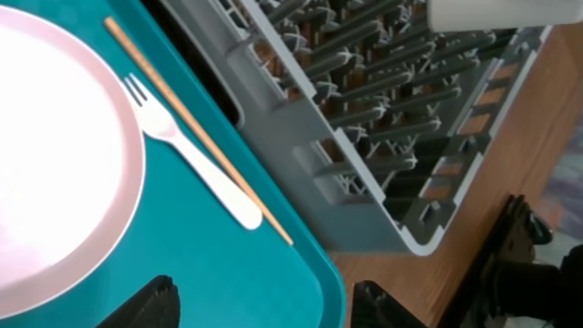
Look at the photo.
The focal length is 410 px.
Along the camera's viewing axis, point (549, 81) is 30 inches out.
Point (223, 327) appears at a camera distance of 13 inches.
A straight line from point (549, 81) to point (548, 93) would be 1 inch long.
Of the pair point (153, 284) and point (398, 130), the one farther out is point (398, 130).
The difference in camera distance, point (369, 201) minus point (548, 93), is -17 inches.
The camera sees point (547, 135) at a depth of 28 inches.
